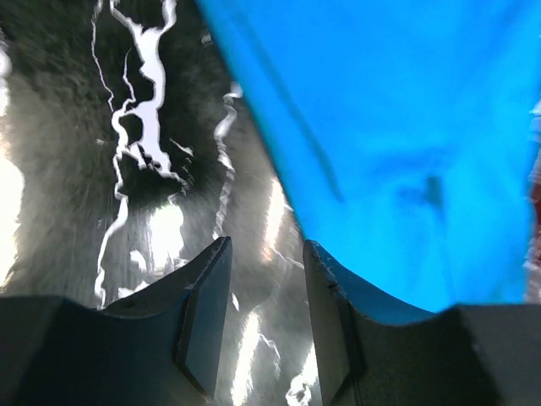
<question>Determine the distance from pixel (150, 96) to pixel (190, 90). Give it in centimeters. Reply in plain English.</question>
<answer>The distance of pixel (150, 96) from pixel (190, 90) is about 1.8 centimetres.</answer>
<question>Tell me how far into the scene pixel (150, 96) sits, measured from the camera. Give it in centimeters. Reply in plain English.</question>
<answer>The image puts pixel (150, 96) at a depth of 14.3 centimetres.</answer>
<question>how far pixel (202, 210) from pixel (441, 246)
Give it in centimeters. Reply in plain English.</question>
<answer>The distance from pixel (202, 210) to pixel (441, 246) is 21.3 centimetres.</answer>
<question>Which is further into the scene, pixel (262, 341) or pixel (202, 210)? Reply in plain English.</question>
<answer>Given pixel (262, 341) and pixel (202, 210), the farther one from the lens is pixel (262, 341).</answer>
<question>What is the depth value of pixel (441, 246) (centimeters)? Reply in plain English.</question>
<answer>In this image, the depth of pixel (441, 246) is roughly 28.0 centimetres.</answer>
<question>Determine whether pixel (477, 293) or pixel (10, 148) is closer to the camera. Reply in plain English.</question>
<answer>Of pixel (477, 293) and pixel (10, 148), the camera is closer to pixel (10, 148).</answer>
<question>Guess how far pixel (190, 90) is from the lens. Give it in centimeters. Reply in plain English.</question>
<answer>Looking through the camera, pixel (190, 90) is about 14.9 centimetres away.</answer>
